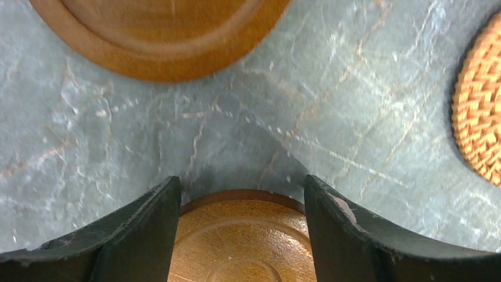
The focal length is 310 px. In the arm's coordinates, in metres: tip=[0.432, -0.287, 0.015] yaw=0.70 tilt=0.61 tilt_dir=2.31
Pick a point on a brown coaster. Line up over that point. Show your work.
Brown coaster: at (499, 117)
Going straight down, the gripper lands at: (241, 180)
Offset right in the image ≈ 0.114 m
Offset up in the image ≈ 0.031 m
Image right, in the arm's axes = (cos(yaw), sin(yaw)) = (cos(0.70), sin(0.70)) = (0.765, 0.644)
Image up, in the arm's axes = (-sin(yaw), cos(yaw)) = (-0.644, 0.765)
Move = offset right × image right + offset up × image up = 0.114 × (0.765, 0.644) + 0.031 × (-0.644, 0.765) = (0.067, 0.097) m
Goal = tip + move = (0.432, -0.287) + (0.067, 0.097) = (0.499, -0.190) m
Length of the move = √(0.067² + 0.097²) = 0.118 m
Lined up before the move (within 0.02 m)? 0.118 ≥ 0.02, so no
